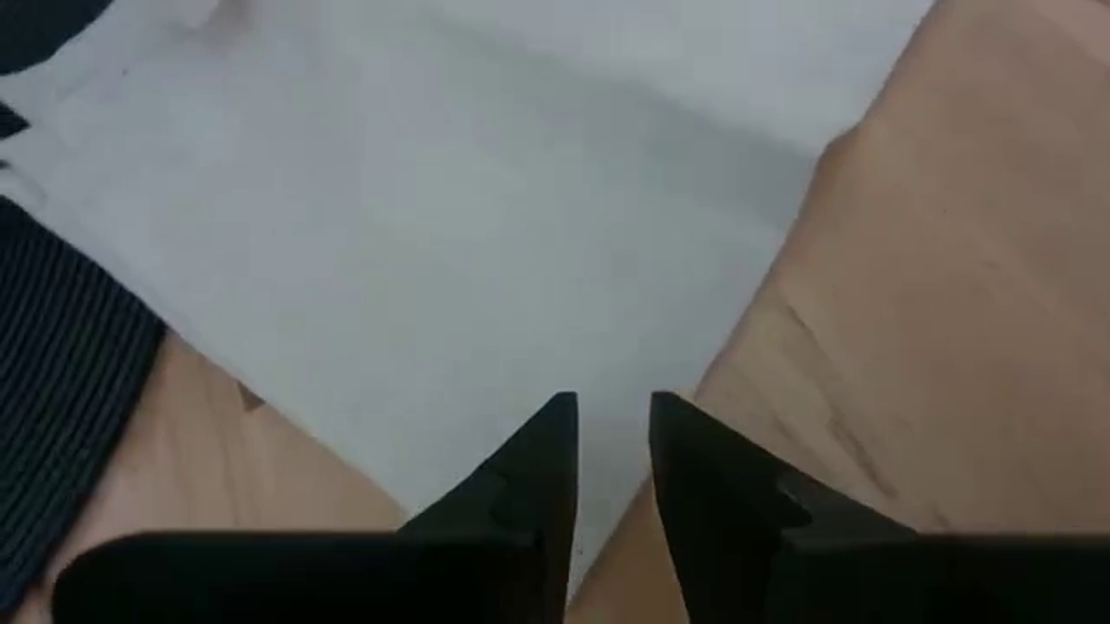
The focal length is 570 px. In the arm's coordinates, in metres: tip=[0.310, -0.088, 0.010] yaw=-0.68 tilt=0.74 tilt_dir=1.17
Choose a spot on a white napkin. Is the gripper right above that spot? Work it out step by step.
White napkin: pixel (441, 201)
Going straight down, the gripper lands at: (625, 425)
Offset right in the image: about -0.048 m
Offset up in the image: about 0.063 m
Image right, in the arm's axes = (cos(yaw), sin(yaw)) = (cos(-0.68), sin(-0.68)) = (0.778, -0.629)
Image up, in the arm's axes = (-sin(yaw), cos(yaw)) = (0.629, 0.778)
Move = offset right * image right + offset up * image up = -0.048 * (0.778, -0.629) + 0.063 * (0.629, 0.778) = (0.002, 0.079) m
New position = tip + move = (0.310, -0.088) + (0.002, 0.079) = (0.312, -0.009) m
Distance to move = sqrt(0.002^2 + 0.079^2) = 0.079 m
Lined up (within 0.02 m)? 0.079 >= 0.02, so no
